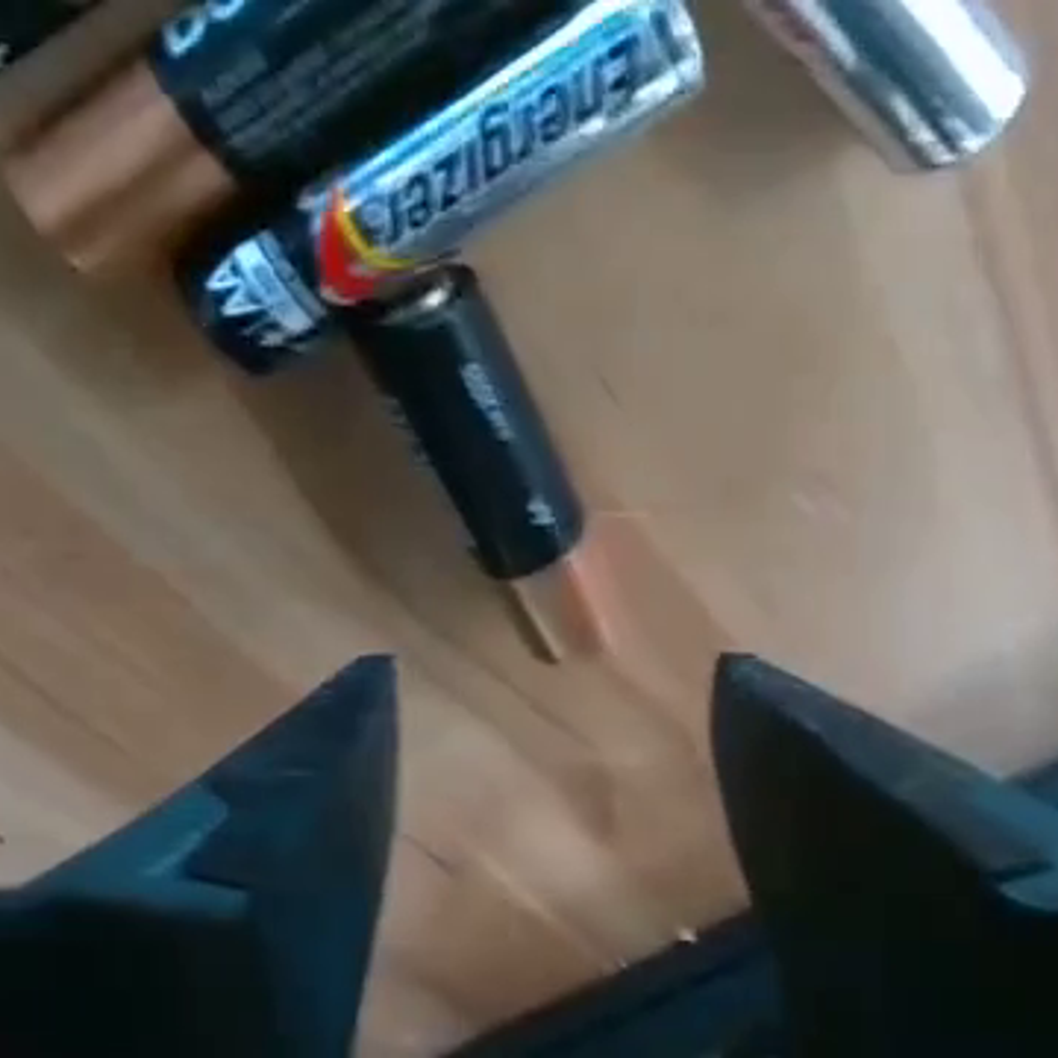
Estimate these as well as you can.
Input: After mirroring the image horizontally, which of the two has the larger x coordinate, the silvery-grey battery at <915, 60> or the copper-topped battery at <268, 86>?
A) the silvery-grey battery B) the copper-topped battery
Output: B)
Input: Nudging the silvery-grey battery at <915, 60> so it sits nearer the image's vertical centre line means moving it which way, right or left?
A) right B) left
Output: B)
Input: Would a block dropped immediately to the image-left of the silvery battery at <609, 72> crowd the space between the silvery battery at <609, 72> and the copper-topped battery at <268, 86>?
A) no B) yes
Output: B)
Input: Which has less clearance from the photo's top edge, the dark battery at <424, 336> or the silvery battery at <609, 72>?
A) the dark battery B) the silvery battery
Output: B)
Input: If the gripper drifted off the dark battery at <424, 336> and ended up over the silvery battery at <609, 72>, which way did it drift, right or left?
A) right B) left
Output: A)
